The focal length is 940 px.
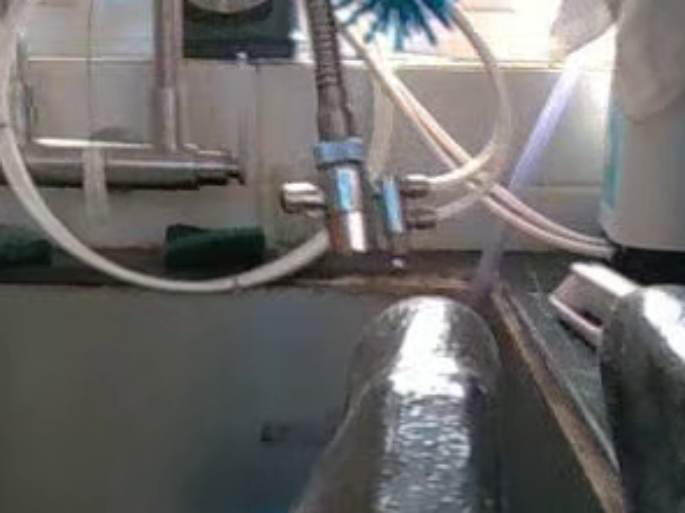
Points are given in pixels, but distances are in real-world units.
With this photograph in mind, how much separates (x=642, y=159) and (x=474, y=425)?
0.451 meters

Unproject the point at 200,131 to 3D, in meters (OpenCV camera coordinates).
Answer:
(-0.091, -0.079, 0.605)

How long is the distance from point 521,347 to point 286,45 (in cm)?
28.3

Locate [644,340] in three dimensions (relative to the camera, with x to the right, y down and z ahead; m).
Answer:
(0.028, 0.008, 0.084)

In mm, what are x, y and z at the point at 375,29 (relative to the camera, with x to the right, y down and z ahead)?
(15, -109, 452)

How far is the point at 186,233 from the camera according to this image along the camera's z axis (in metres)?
0.620

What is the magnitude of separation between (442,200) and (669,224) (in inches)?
5.20

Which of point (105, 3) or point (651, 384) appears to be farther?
point (105, 3)

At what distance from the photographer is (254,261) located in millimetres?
595

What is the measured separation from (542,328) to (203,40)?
309mm

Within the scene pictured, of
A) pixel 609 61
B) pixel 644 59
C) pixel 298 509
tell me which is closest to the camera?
pixel 298 509

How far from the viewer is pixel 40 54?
62.1 cm

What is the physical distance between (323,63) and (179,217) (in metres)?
0.223

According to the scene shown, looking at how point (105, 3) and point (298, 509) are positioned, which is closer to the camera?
point (298, 509)

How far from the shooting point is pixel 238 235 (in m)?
0.586

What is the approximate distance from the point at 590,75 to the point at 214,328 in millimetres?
288

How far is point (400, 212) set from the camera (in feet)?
1.408

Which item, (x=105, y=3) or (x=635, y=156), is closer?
(x=635, y=156)

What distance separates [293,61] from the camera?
62.2 cm

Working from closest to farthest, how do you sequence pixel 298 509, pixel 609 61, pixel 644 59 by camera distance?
1. pixel 298 509
2. pixel 644 59
3. pixel 609 61

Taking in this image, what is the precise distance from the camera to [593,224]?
1.974ft

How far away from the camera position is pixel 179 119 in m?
0.593

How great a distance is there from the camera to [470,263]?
0.597 metres
